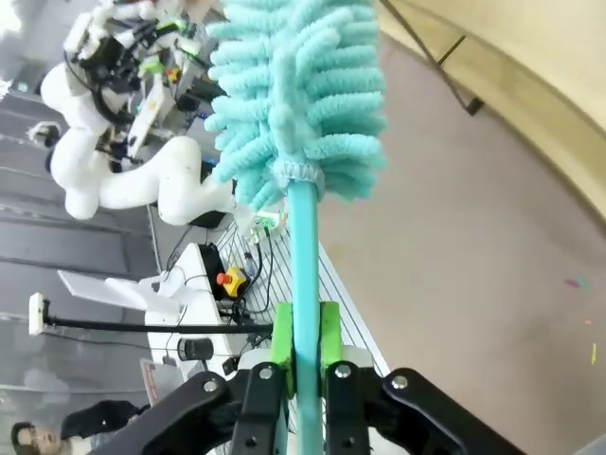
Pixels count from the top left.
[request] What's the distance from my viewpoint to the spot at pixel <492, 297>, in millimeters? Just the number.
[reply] 502
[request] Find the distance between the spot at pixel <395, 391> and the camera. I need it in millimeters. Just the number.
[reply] 90
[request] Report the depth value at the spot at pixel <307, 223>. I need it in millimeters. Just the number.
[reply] 119
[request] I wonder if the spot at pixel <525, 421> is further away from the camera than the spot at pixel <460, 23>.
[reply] Yes.
